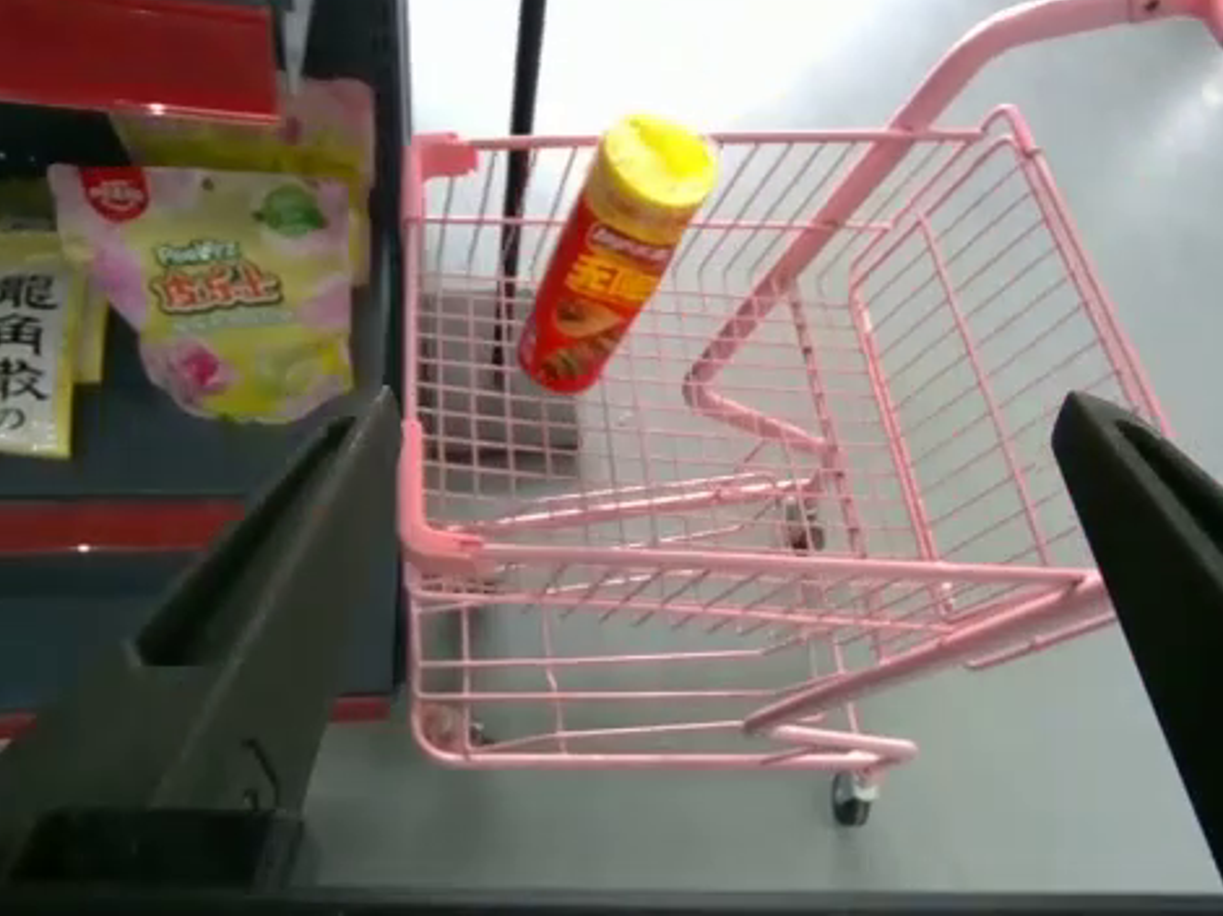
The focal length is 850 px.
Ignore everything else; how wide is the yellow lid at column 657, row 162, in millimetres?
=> roughly 65 mm
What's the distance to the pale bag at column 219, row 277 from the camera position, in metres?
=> Depth: 0.558 m.
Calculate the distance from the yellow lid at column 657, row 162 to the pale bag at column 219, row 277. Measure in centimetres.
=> 30.2 cm or so.
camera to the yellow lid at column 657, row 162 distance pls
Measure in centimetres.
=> Looks like 47.7 cm.
